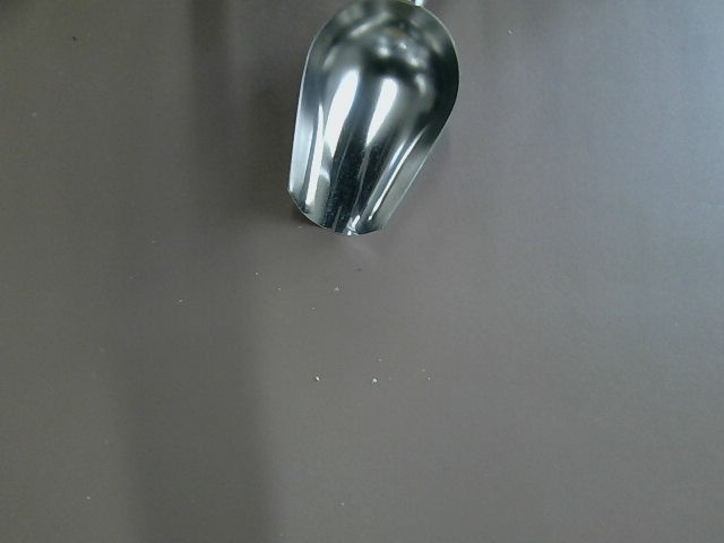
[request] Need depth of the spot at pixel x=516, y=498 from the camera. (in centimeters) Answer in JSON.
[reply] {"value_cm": 37.0}
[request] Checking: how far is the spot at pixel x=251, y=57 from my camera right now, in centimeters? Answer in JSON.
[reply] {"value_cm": 36.0}
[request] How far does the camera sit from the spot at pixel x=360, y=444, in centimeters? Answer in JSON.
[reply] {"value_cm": 36.3}
